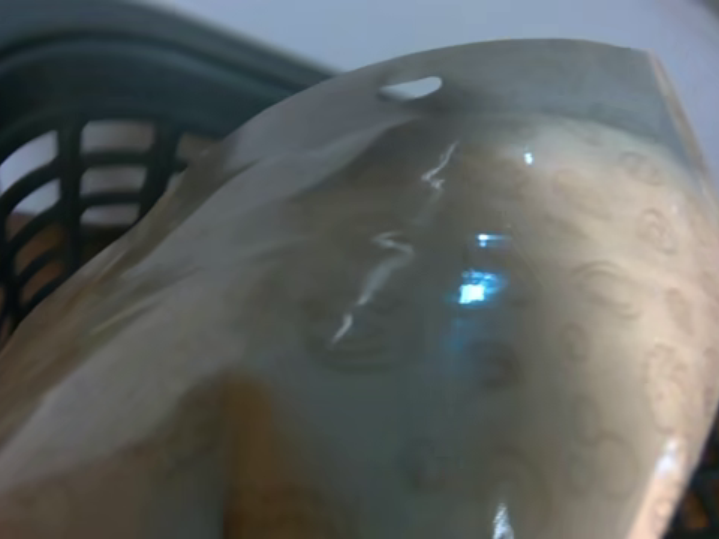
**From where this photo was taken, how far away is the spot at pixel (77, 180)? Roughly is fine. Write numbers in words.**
nineteen centimetres

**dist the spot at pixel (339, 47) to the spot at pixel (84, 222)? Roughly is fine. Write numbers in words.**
twenty centimetres

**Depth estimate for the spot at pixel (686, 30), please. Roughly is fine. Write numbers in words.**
thirty-five centimetres

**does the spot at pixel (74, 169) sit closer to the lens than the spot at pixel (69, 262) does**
yes

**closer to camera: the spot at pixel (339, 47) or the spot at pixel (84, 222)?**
the spot at pixel (84, 222)

